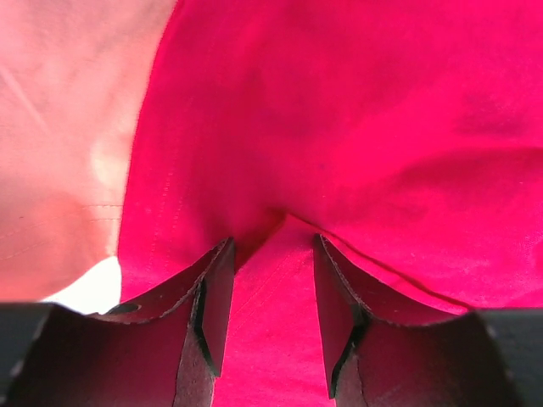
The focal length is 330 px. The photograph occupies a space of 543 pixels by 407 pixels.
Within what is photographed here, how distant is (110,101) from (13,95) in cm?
2.5

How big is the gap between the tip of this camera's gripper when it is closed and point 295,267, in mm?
17

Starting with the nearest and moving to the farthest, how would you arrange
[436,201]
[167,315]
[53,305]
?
[53,305] → [167,315] → [436,201]

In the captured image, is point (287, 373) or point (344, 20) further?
point (287, 373)

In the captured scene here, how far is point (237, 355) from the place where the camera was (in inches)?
7.37

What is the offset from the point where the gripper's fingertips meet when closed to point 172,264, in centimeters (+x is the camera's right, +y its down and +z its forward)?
(-4.5, 0.9, 0.1)

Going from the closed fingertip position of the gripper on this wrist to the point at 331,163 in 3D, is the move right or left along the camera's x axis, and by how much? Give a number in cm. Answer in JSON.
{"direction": "right", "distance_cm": 2.4}

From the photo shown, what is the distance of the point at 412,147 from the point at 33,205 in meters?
0.14

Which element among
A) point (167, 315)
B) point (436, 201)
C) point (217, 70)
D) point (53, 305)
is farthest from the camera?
point (436, 201)

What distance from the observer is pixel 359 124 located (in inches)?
4.94

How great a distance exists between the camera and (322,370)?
0.20 metres

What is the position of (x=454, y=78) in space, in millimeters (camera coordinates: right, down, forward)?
(65, -46, 119)

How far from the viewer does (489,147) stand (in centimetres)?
13.5

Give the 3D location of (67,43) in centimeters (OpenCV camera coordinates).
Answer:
(-5.8, -4.5, 9.2)

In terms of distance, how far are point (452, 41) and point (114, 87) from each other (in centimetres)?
11.4

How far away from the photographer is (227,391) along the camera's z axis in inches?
8.15

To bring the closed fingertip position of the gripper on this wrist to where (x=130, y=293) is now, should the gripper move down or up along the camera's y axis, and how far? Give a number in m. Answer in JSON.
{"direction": "down", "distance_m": 0.024}

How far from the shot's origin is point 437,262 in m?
0.16

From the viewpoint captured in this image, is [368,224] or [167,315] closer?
[167,315]

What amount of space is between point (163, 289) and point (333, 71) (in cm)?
9.0

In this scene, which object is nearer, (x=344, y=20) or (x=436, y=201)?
(x=344, y=20)

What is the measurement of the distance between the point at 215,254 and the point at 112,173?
0.05m

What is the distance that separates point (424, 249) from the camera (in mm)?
150

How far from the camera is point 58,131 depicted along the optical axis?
0.10 meters

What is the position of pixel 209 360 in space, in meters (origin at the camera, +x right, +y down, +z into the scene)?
(-0.019, 0.044, 0.094)

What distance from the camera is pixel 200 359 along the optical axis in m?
0.08
